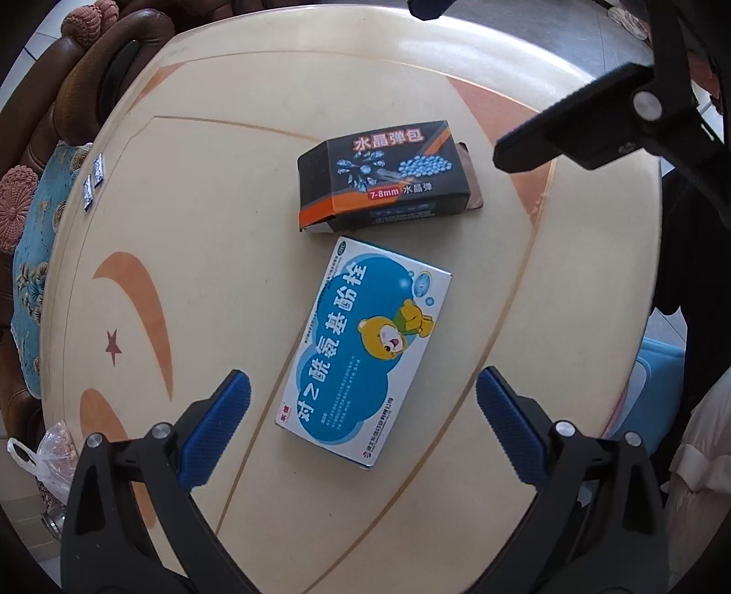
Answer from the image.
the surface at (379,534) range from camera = 14.3 cm
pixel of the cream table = (205,228)
